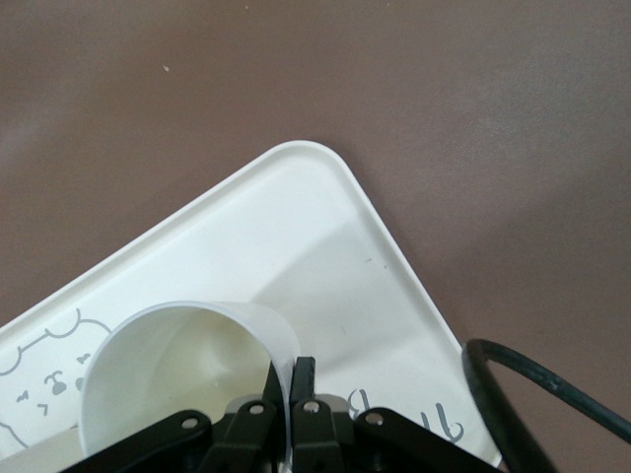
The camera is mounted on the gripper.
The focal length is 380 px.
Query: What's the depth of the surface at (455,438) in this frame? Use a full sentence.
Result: The scene depth at the surface at (455,438) is 8.7in.
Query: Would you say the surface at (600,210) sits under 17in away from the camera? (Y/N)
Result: Y
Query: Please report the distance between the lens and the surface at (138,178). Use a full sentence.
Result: The z-distance from the camera to the surface at (138,178) is 9.8in.
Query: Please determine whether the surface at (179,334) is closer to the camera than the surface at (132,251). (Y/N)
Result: Y
